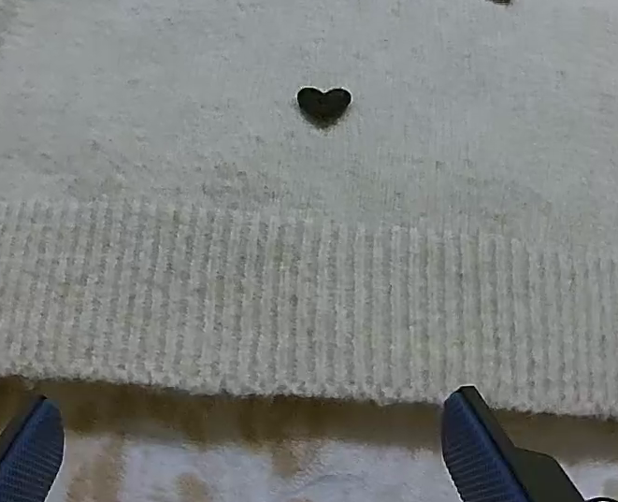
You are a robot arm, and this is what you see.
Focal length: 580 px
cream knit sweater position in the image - (395, 147)
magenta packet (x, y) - no magenta packet visible
